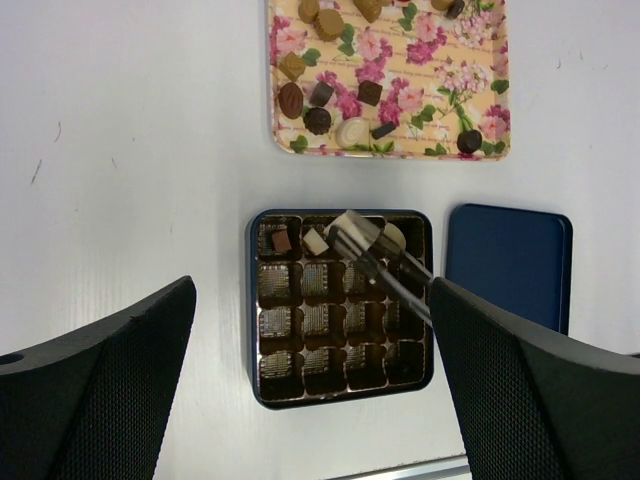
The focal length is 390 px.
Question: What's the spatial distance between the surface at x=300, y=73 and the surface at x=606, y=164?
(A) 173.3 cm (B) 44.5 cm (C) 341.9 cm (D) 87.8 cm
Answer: B

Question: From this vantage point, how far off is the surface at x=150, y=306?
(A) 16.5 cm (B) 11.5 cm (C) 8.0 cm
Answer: B

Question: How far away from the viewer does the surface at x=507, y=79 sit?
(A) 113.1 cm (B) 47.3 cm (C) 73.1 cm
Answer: B

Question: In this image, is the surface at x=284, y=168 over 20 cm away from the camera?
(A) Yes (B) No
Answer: A

